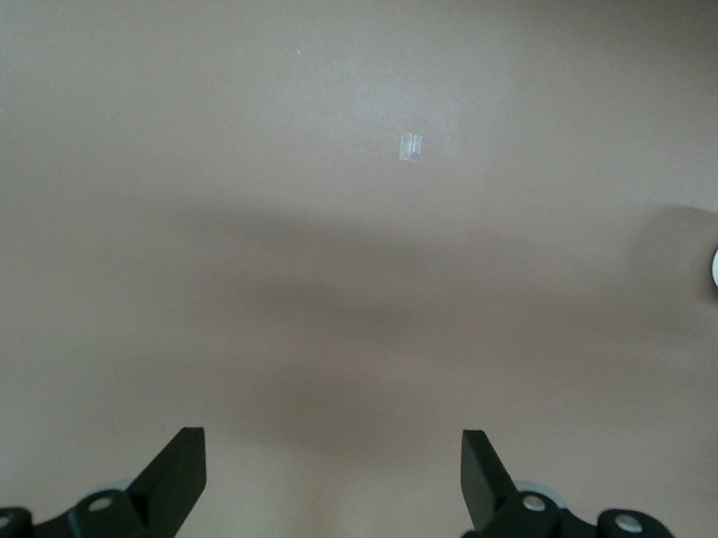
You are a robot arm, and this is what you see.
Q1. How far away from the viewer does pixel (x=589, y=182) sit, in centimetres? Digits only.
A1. 49.9

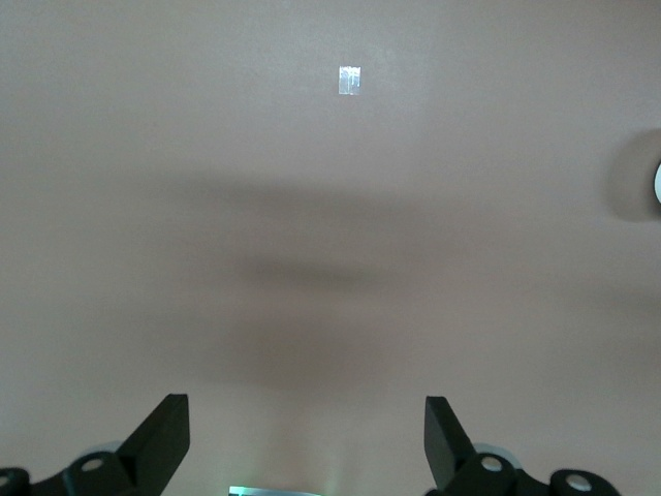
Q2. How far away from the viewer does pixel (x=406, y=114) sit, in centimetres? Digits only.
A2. 46.3

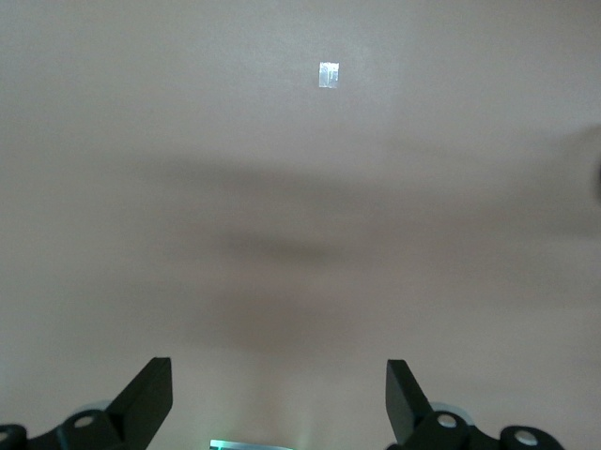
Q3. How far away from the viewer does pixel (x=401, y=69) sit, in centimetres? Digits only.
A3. 44.6

